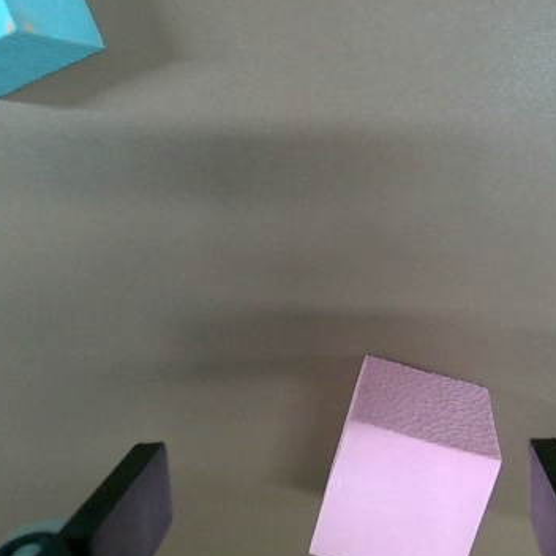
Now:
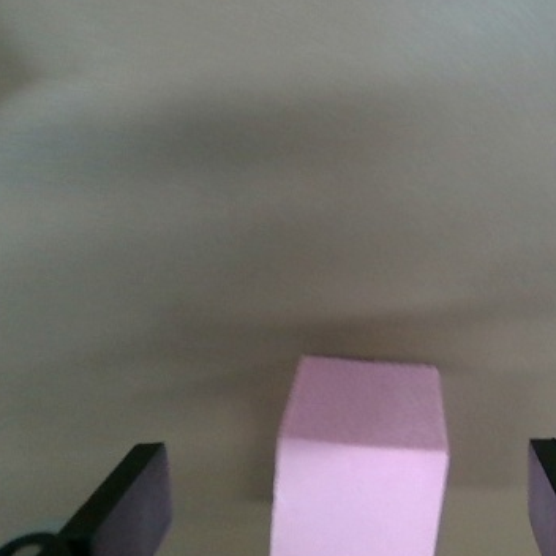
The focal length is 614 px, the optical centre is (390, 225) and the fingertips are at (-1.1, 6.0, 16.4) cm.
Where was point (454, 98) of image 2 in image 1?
[549, 144]
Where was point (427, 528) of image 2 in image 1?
[467, 530]
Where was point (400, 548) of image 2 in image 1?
[439, 546]
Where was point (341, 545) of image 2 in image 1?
[384, 533]
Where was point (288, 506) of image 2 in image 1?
[342, 486]
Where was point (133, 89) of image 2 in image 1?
[265, 82]
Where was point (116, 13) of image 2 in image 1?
[266, 13]
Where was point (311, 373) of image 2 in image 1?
[375, 370]
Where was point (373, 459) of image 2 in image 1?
[430, 454]
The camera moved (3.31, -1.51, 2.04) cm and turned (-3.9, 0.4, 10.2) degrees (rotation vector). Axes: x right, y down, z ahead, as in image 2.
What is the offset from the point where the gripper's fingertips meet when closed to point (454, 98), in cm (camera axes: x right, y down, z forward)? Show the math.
In image 1: (549, 144)
Lens distortion: small
Without the rotation = (549, 144) rotated by (3.9, -0.4, -10.2) degrees = (526, 74)
Parallax in x = 526 - 454 = 72 px
Pixels from centre = 526 - 390 = 136 px
Depth = (focal length * move right - pixels from centre * move ahead) / parallax = (614 * 3.31 - 136 * 2.04) / 72 = (2032.34 - 277.44) / 72 = 1754.9 / 72 = 24.4 cm
Right of the camera = (x - centre x) * depth / focal length = (454 - 390) * 24.4 / 614 = 2.5 cm
Down from the camera = (y - centre y) * depth / focal length = (98 - 225) * 24.4 / 614 = -5.0 cm
Offset = (right, down, depth) - fingertips = (2.5, -5.0, 24.4) - (-1.1, 6.0, 16.4) = (3.6, -11.0, 8.0) cm
Between the fingers? no
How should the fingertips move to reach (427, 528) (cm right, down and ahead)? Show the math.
In image 1: (467, 530)
Lens distortion: small
Without the rotation = (467, 530) rotated by (3.9, -0.4, -10.2) degrees = (508, 462)
Parallax in x = 508 - 427 = 81 px
Pixels from centre = 508 - 390 = 118 px
Depth = (focal length * move right - pixels from centre * move ahead) / parallax = (614 * 3.31 - 118 * 2.04) / 81 = (2032.34 - 240.72) / 81 = 1791.62 / 81 = 22.1 cm
Right of the camera = (x - centre x) * depth / focal length = (427 - 390) * 22.1 / 614 = 1.3 cm
Down from the camera = (y - centre y) * depth / focal length = (528 - 225) * 22.1 / 614 = 10.9 cm
Offset = (right, down, depth) - fingertips = (1.3, 10.9, 22.1) - (-1.1, 6.0, 16.4) = (2.4, 4.9, 5.7) cm
Between the fingers? no
